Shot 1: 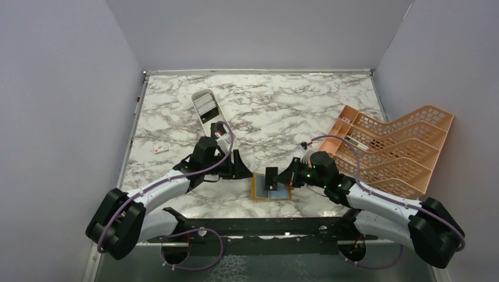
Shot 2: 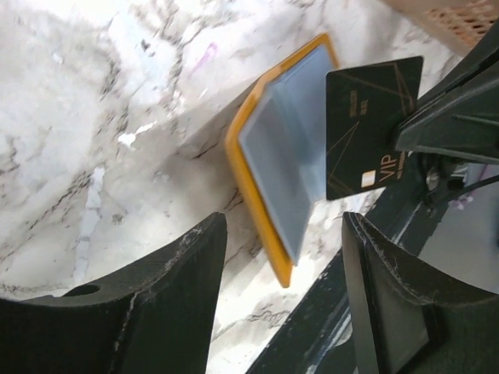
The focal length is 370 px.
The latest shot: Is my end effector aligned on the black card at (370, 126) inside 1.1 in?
No
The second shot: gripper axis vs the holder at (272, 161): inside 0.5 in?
No
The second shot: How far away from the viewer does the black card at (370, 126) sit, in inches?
Roughly 7.9 in
